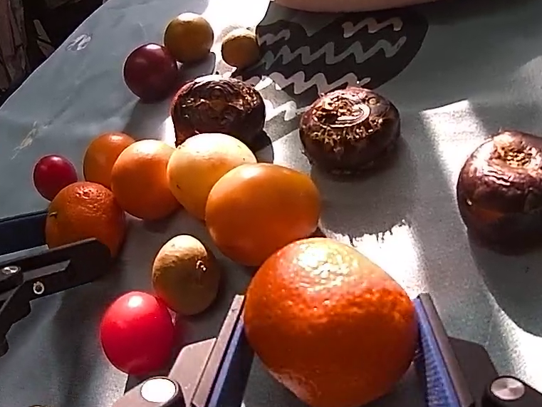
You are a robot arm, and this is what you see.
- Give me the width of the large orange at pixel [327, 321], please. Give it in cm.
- 4.3 cm
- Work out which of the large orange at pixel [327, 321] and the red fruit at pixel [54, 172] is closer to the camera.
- the large orange
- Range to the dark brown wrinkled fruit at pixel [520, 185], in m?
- 0.124 m
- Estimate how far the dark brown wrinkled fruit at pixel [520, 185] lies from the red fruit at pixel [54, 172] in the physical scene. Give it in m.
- 0.254 m
